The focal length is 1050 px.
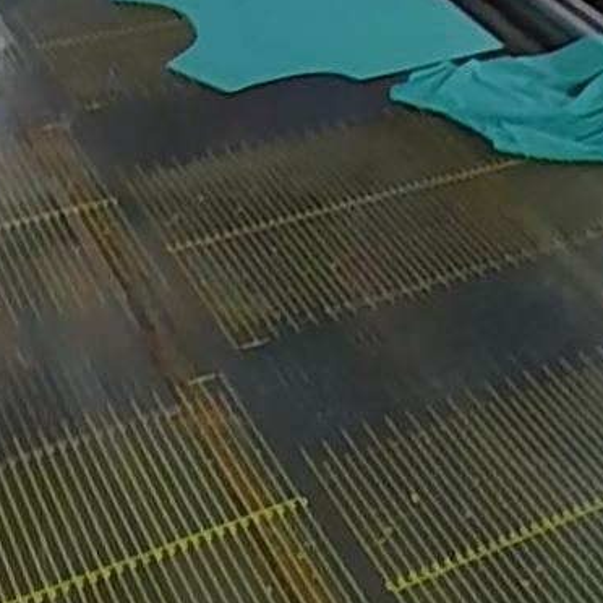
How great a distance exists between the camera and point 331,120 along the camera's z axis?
4.006 feet

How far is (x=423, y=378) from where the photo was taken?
35.39 inches

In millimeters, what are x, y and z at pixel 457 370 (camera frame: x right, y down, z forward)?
(133, 59, 908)

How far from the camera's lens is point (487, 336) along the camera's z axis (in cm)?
94.0

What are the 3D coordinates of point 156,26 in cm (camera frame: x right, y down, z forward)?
(-18.4, -34.7, 132.3)

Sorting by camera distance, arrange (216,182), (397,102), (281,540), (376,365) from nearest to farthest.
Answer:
(281,540) < (376,365) < (216,182) < (397,102)

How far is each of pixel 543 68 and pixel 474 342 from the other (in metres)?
0.504

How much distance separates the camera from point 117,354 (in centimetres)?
88.4

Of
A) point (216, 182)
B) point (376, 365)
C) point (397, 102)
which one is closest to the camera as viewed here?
point (376, 365)

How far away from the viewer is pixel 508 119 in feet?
4.022

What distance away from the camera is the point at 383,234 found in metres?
1.025

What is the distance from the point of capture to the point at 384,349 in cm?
91.8

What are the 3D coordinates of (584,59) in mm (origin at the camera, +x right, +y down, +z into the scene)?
(336, -289, 1292)

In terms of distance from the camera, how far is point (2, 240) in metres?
0.985

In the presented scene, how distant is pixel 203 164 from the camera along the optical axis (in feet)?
3.665

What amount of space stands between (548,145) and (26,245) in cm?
58.4

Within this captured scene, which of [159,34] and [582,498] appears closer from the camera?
[582,498]

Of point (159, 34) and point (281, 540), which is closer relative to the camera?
point (281, 540)

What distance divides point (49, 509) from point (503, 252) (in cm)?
51.2

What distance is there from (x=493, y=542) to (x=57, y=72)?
74.2cm

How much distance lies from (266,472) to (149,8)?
0.785m

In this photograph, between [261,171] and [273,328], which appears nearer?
[273,328]

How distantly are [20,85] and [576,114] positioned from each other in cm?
63.6
